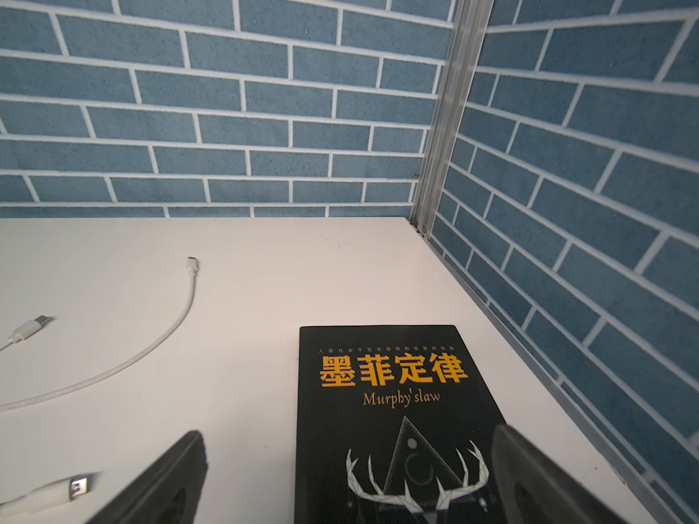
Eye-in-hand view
### The black book sideways from the fingers: how far?
Options: 42 mm to the left | 42 mm to the right
42 mm to the right

### Depth to the black book, please.
Options: 140 mm | 216 mm
216 mm

